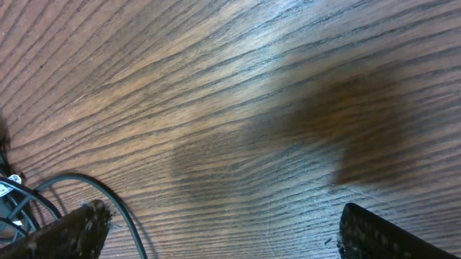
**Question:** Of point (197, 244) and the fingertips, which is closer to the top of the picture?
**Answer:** the fingertips

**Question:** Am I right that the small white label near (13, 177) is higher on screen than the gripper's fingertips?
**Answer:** yes

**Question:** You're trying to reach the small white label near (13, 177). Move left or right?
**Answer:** left

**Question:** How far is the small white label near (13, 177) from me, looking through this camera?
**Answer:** 20.1 cm

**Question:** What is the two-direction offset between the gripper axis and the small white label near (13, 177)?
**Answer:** left by 18.7 cm, then down by 5.1 cm

